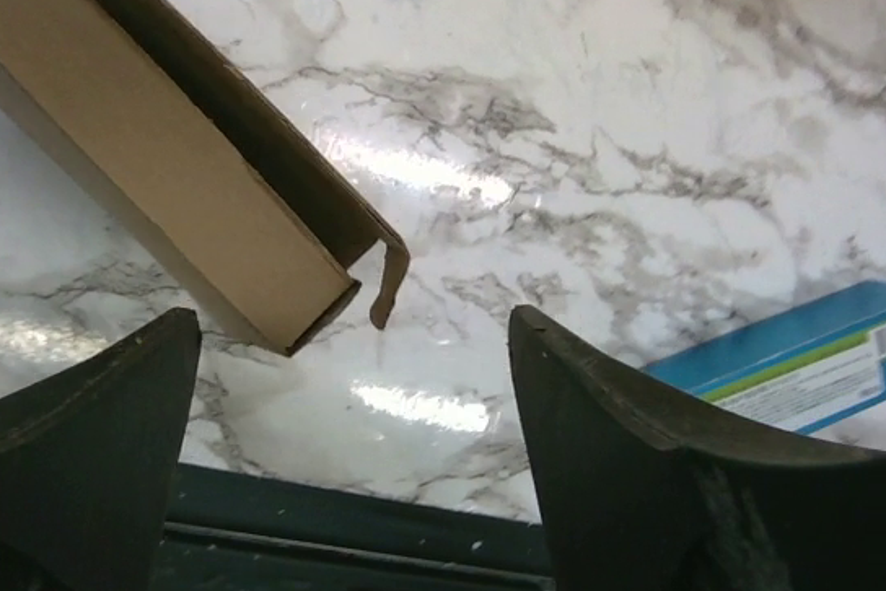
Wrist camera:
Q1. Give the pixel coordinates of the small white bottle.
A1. I can't spot any small white bottle.

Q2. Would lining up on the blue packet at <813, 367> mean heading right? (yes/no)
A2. Yes

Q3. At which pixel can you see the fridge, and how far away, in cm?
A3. This image doesn't seem to have a fridge in it.

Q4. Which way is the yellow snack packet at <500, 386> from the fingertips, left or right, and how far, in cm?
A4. This photo doesn't show any yellow snack packet.

